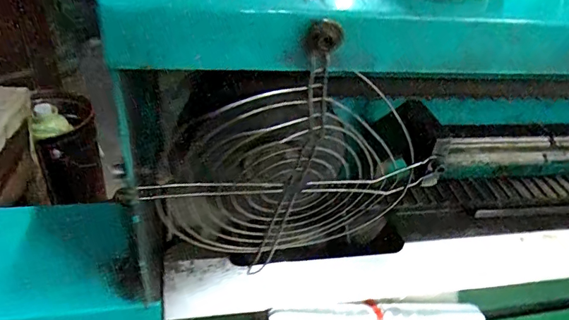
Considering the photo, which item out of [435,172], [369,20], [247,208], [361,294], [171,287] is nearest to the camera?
[369,20]

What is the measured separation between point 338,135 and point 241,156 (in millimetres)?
62

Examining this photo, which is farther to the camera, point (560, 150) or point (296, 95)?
point (560, 150)

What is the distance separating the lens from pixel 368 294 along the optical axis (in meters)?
0.412

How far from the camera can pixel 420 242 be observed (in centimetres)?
42.5

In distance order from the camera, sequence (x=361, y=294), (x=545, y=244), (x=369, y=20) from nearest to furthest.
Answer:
(x=369, y=20) < (x=361, y=294) < (x=545, y=244)

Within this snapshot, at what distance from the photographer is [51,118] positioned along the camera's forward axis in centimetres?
119.8

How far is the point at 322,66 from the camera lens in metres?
0.225

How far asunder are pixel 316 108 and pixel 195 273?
20.8cm

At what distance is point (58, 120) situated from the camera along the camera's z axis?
3.926 feet

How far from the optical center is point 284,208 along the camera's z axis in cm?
30.7

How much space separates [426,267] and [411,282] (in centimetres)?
2.1

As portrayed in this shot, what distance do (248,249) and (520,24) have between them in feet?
0.794

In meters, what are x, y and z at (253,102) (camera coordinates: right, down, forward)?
(-0.016, -0.030, 0.224)

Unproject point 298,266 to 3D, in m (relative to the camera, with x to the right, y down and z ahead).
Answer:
(0.013, 0.098, 0.395)

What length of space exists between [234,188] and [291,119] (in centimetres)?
6.4

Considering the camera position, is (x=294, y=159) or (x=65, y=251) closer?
(x=294, y=159)

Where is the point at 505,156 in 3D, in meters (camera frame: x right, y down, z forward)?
(0.179, -0.003, 0.349)

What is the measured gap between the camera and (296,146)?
0.260 m

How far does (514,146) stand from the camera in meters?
0.344

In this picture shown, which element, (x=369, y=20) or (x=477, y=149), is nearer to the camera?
(x=369, y=20)

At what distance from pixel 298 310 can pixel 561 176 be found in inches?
11.13

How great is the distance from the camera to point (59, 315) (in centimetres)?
33.7
